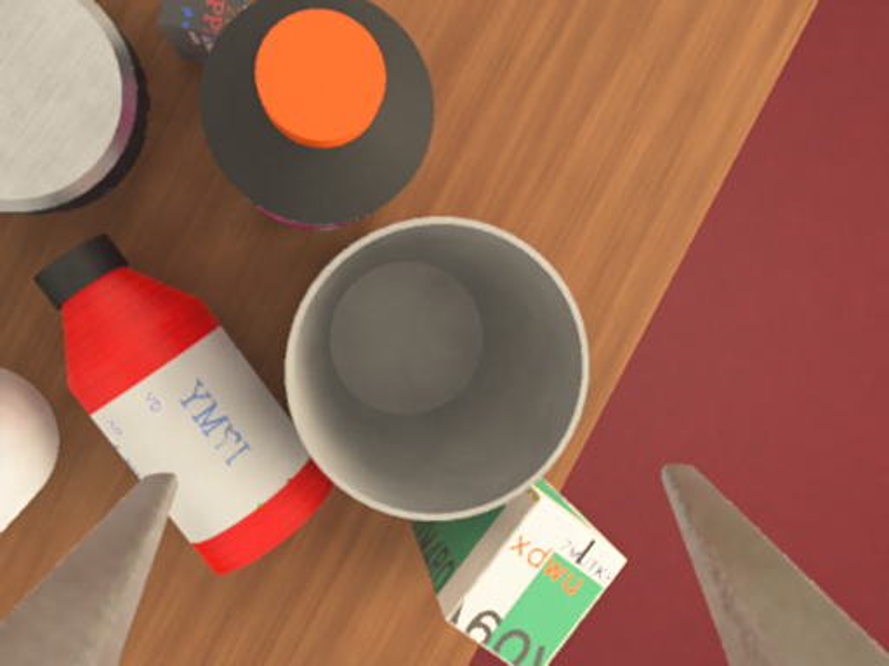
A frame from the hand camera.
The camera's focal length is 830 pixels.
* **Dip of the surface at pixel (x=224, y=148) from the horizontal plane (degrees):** 55
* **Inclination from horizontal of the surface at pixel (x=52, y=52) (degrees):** 0
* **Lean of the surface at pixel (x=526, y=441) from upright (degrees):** 2
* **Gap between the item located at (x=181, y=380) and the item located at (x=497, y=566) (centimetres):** 4.3
